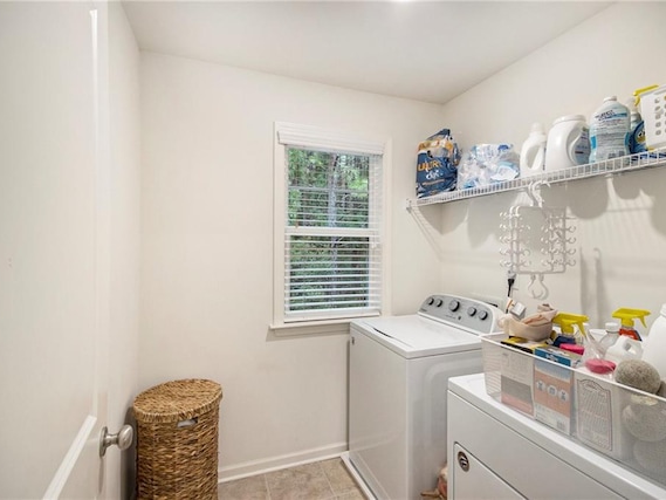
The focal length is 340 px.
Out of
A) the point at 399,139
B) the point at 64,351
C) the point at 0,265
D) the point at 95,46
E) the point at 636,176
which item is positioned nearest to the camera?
the point at 0,265

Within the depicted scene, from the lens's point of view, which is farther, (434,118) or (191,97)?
(434,118)

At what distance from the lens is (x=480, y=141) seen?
2241 millimetres

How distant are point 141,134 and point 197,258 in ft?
2.46

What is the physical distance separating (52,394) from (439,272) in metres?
2.38

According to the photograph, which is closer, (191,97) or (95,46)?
(95,46)

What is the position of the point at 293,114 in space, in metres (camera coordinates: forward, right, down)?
(2.21, -0.26, -0.88)

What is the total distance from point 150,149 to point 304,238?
1.03 meters

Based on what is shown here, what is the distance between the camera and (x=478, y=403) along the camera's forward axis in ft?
3.75

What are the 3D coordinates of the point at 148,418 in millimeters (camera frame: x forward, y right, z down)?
(1584, -849, 774)

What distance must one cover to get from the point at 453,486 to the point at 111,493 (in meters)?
1.35

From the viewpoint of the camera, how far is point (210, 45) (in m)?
1.86

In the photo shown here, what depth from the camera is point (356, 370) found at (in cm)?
216

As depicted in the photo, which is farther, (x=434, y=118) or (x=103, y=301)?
(x=434, y=118)

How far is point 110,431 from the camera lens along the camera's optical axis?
1.46 m

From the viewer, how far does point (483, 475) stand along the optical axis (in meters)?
1.11

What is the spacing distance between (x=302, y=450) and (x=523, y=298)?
1687 mm

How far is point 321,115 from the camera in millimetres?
2270

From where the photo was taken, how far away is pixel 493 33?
1724 mm

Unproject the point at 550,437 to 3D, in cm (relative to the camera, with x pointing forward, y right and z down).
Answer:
(91, 59, 51)

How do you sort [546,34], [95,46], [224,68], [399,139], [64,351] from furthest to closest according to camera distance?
1. [399,139]
2. [224,68]
3. [546,34]
4. [95,46]
5. [64,351]

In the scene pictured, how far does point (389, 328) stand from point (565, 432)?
3.78ft

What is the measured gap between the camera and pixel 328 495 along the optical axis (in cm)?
195
